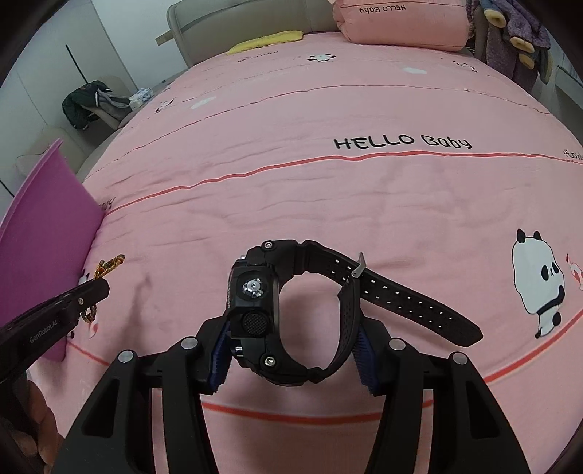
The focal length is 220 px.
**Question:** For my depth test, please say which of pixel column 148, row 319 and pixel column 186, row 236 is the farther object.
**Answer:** pixel column 186, row 236

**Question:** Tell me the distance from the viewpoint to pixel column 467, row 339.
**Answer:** 3.4 inches

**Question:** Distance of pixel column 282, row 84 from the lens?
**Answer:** 16.3 inches

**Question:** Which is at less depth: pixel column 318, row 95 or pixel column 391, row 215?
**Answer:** pixel column 391, row 215

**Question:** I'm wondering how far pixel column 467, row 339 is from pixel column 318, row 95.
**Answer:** 16.6 inches

